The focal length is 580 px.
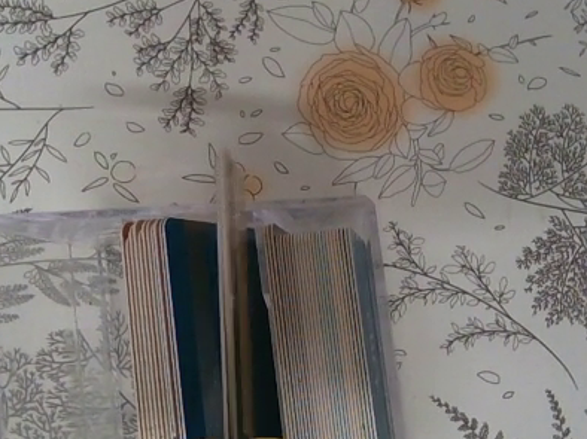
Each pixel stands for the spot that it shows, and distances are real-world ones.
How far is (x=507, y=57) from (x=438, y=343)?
0.11 metres

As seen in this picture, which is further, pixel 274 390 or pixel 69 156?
pixel 69 156

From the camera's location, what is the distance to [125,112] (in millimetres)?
198

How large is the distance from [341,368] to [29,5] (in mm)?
161

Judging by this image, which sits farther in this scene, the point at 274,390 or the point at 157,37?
the point at 157,37

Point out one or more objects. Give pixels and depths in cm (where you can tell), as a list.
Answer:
- upright credit cards (321, 350): 14.4 cm
- clear box (43, 365)

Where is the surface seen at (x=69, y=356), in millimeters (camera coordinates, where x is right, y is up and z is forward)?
(-72, -44, 180)

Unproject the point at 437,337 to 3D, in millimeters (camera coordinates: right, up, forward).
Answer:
(50, -42, 210)

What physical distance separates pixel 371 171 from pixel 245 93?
5.3 centimetres

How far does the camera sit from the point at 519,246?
223 millimetres

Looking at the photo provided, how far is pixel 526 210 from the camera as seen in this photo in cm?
22.6

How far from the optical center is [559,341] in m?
0.22

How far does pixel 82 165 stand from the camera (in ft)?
0.63

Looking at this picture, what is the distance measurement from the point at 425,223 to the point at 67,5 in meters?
0.15

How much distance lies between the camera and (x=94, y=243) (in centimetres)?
18.8

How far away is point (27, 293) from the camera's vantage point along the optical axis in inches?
7.10

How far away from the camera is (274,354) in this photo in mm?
140
